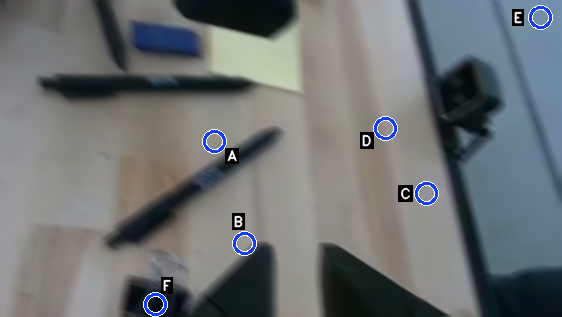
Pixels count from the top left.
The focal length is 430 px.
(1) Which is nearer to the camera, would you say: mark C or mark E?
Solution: mark C
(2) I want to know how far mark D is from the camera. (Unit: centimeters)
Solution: 37.3
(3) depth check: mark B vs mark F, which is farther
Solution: mark B
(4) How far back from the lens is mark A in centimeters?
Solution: 29.0
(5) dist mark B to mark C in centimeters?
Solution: 17.4
